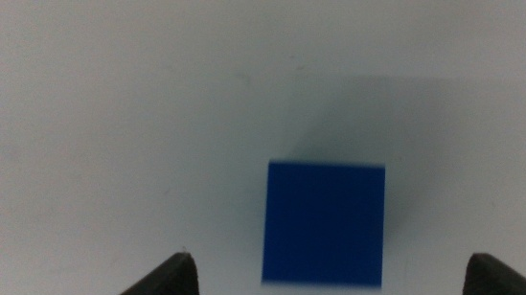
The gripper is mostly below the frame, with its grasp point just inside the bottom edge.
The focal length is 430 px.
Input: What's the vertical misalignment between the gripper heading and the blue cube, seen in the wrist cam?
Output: 0.1 centimeters up
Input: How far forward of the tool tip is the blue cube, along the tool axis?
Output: 6.3 centimeters
